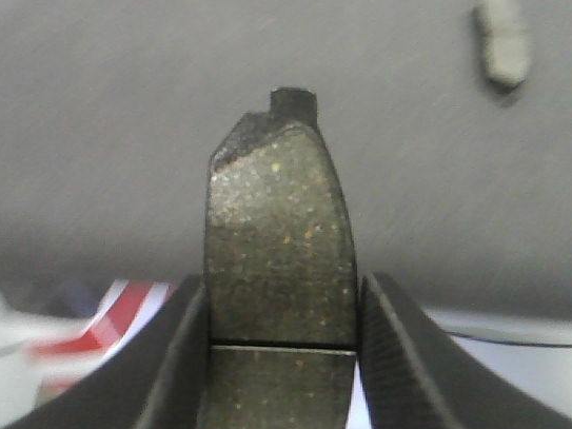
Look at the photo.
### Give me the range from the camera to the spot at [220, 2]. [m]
0.450

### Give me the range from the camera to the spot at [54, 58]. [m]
0.420

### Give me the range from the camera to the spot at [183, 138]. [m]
0.385

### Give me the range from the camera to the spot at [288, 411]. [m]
0.114

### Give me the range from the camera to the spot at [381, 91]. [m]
0.410

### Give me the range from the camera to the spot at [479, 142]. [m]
0.390

